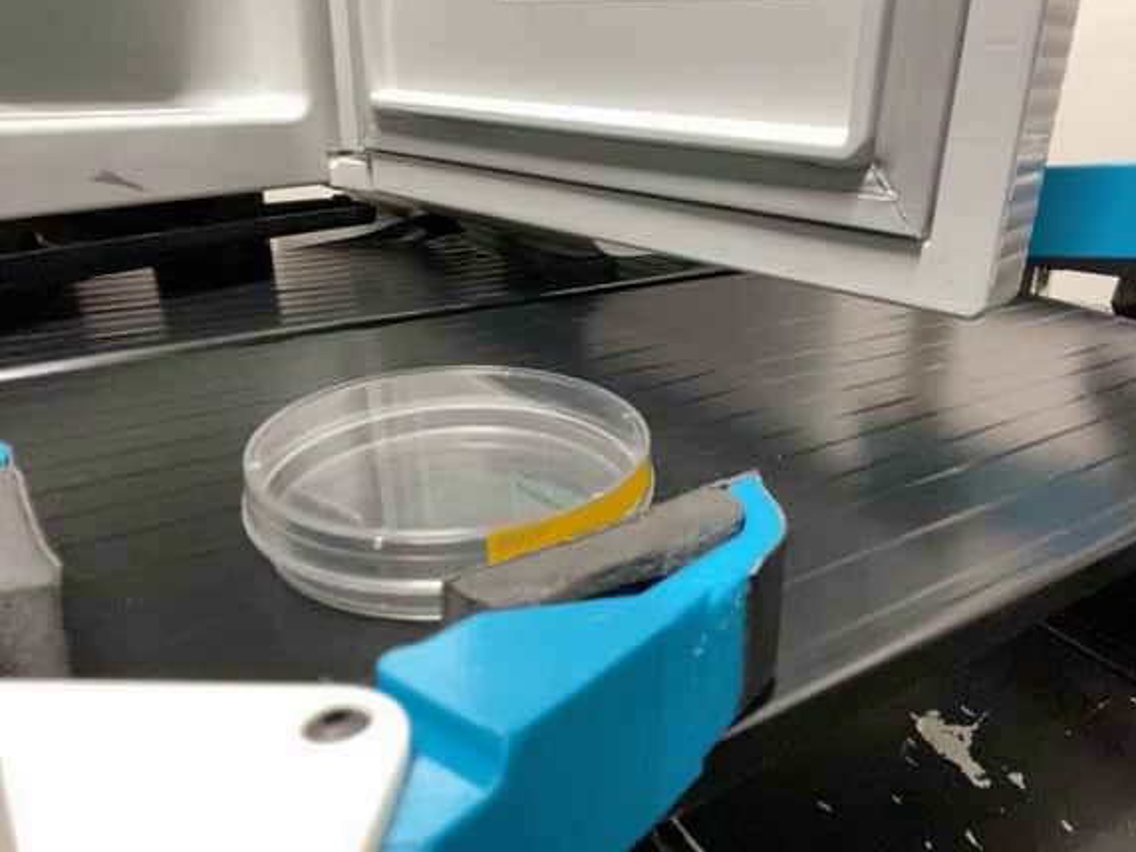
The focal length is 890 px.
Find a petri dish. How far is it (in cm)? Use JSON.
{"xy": [390, 485], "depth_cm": 21.3}
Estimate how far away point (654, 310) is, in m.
0.39
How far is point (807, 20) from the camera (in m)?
0.25
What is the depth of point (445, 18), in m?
0.38
